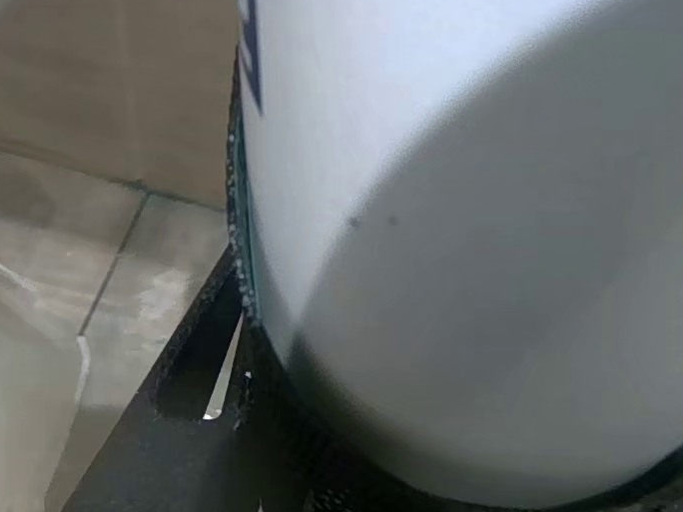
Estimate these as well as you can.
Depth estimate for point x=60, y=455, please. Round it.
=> 44 centimetres or so.
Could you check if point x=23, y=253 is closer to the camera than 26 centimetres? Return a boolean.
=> false
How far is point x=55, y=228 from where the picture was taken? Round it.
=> Approximately 55 centimetres.
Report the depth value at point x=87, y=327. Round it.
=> It's roughly 50 centimetres from the lens.
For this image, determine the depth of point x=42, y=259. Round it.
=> Estimated at 53 centimetres.
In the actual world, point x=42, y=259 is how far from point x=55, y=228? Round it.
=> It comes to 3 centimetres.
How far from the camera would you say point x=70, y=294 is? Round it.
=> I'd say 52 centimetres.
